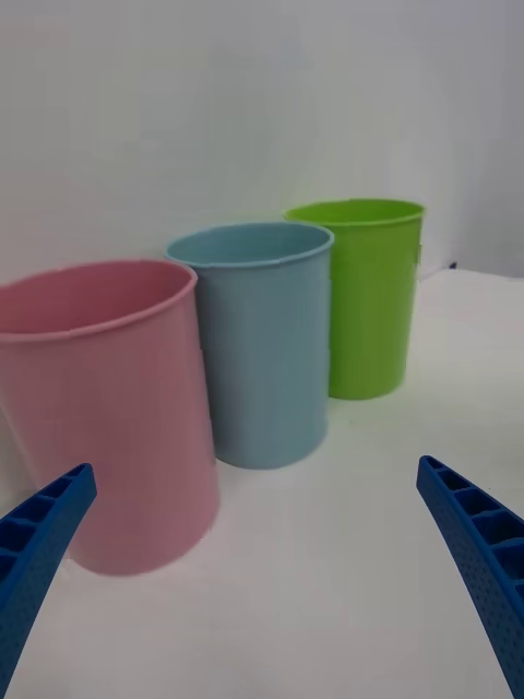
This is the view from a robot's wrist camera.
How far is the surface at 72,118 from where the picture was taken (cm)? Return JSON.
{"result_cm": 35.6}
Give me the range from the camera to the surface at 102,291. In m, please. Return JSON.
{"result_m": 0.387}
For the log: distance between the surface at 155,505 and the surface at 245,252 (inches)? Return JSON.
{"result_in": 11.2}
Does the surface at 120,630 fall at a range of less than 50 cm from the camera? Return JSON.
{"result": true}
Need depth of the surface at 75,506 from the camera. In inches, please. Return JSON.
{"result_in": 5.4}
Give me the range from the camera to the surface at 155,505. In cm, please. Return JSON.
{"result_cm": 33.1}
